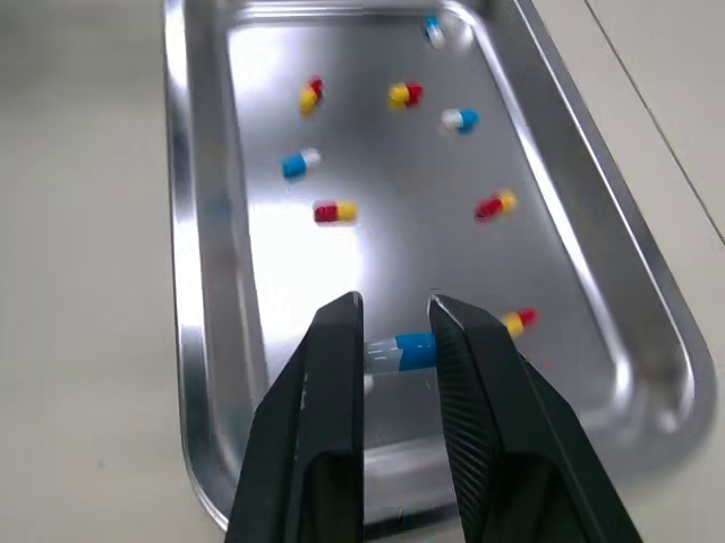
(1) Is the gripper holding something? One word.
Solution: Yes
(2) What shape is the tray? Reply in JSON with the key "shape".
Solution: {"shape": "rectangular"}
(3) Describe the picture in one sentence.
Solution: A black two-fingered gripper holds a blue and white capsule above a shiny metal tray with more two-coloured capsules scattered in it.
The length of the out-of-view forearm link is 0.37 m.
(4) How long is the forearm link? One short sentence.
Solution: The forearm link is 0.37 m long.
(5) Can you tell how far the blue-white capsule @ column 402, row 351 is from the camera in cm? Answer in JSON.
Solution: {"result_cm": 9.3}
